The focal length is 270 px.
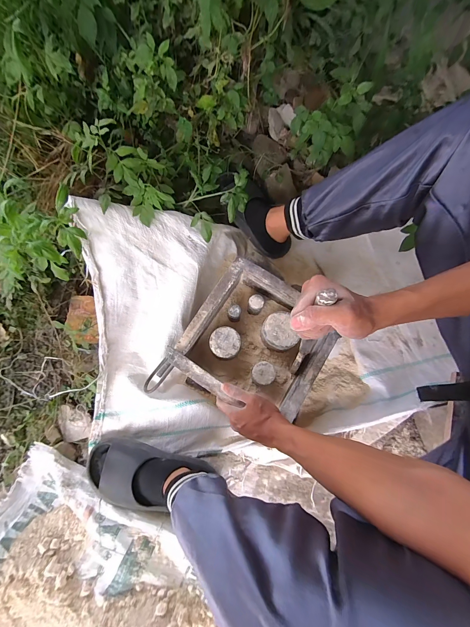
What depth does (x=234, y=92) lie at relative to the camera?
1.796 feet

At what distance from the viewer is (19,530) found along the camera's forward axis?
509 millimetres

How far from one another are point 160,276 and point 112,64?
1.479ft

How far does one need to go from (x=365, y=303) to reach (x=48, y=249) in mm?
397

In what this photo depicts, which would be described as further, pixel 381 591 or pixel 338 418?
pixel 338 418

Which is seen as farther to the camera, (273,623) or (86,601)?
(86,601)

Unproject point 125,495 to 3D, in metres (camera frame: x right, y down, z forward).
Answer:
(-0.197, 0.329, 0.496)

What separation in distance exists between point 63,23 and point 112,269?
47.3cm

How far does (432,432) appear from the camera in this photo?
0.536m

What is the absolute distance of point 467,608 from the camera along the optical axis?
0.159 metres

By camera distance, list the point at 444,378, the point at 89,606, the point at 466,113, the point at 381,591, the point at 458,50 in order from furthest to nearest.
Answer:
the point at 458,50, the point at 444,378, the point at 89,606, the point at 466,113, the point at 381,591

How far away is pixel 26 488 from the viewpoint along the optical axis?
21.40 inches

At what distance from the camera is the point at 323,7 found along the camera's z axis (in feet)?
1.969

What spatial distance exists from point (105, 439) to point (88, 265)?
1.144ft

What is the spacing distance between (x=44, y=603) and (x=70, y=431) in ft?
0.881

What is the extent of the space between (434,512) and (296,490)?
16.39 inches

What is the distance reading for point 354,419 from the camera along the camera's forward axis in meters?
0.549

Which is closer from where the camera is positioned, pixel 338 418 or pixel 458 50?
pixel 338 418

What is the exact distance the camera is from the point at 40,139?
58.7cm

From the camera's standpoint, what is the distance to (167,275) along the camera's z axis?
58.2 cm

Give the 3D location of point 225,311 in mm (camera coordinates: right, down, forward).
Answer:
(-20, -5, 581)

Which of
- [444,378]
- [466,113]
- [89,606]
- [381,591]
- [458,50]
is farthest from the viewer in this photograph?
[458,50]

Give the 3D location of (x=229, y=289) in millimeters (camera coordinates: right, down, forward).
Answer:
(-10, -47, 529)
